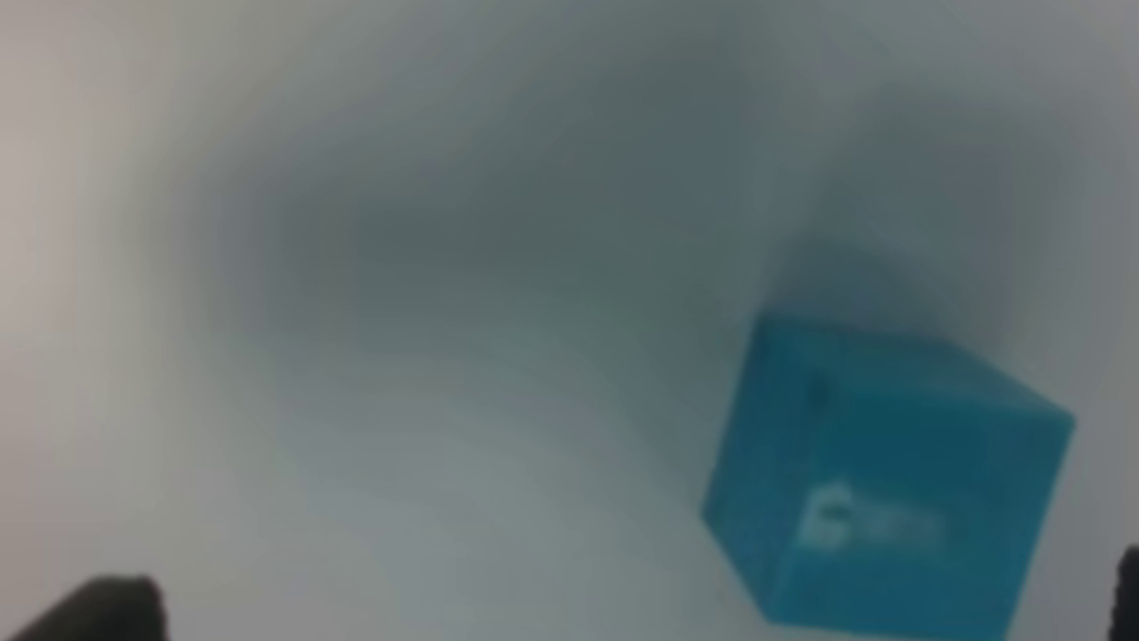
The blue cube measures 5.3 cm across.
